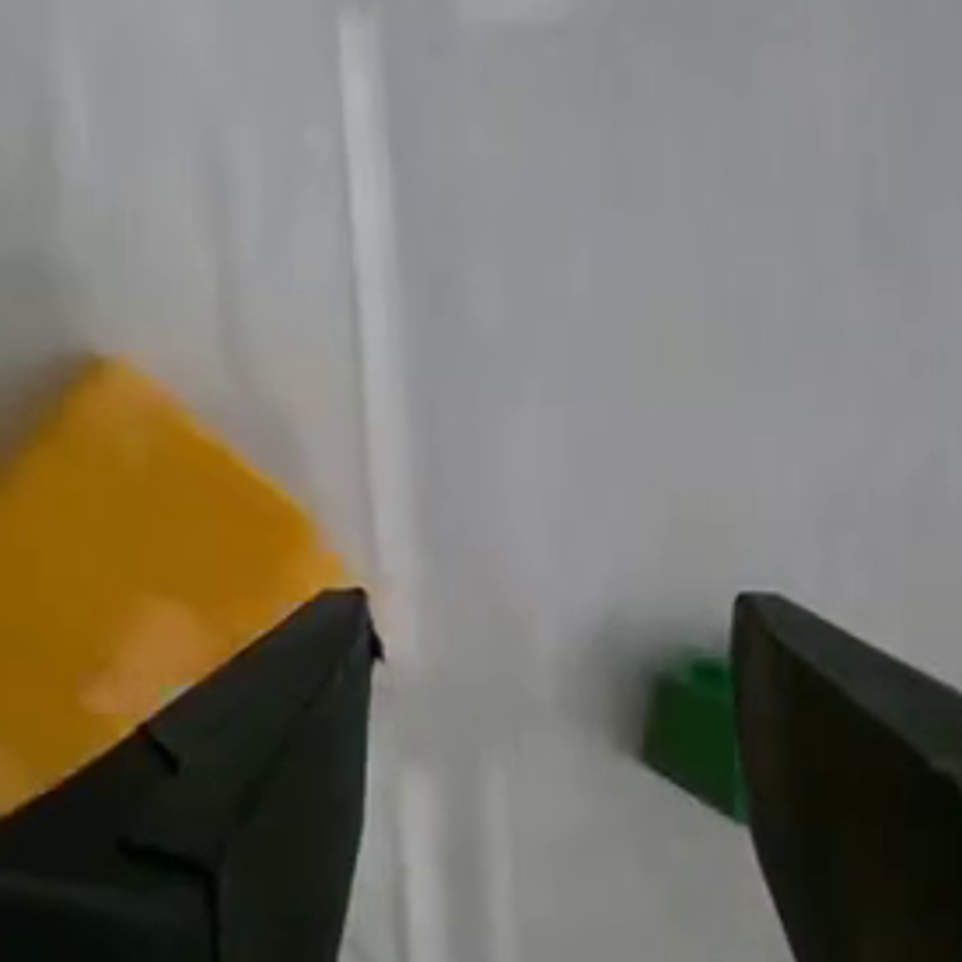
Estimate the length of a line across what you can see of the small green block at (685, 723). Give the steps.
True size ≈ 2.7 cm
Edges: (678, 653), (694, 796)
Size in pixels = √((694 - 678)² + (796 - 653)²) = 144 px
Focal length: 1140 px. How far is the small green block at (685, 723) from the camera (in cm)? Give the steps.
Distance from the camera = focal length × true size / size in pixels = 1140 × 2.7 / 144 = 21.4 cm
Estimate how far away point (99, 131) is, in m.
0.18
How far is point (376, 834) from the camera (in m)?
0.21
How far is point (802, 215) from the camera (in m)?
0.23
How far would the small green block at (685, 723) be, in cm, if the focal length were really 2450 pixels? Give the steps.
Distance from the camera = focal length × true size / size in pixels = 2450 × 2.7 / 144 = 45.9 cm
